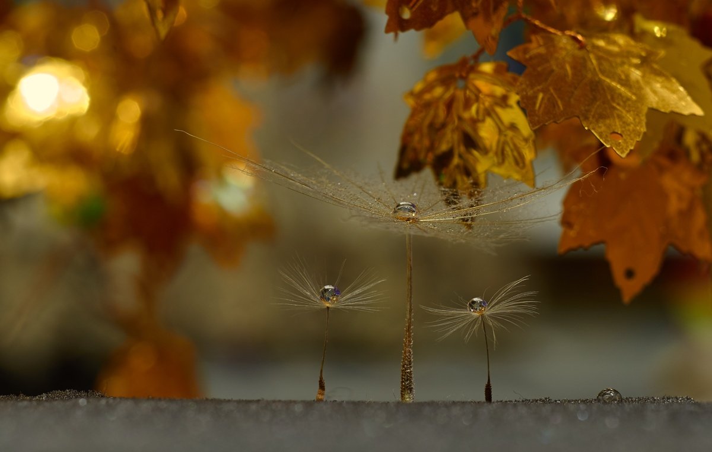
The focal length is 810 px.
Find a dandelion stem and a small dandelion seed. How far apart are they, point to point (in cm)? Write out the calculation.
Dandelion stem: pixel (408, 327), depth ≈ 8.6 cm
Small dandelion seed: pixel (327, 299), depth ≈ 8.8 cm
Gap across the image ≈ 0.9 cm
Depth gap = 8.8 − 8.6 = 0.2 cm
Total distance = √(gap across the image² + depth gap²) = √(0.9² + 0.2²) = 0.9 cm
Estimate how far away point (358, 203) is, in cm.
8.9
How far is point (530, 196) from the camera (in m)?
0.090
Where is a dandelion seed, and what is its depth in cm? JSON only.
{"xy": [412, 216], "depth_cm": 8.6}
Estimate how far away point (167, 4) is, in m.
0.090
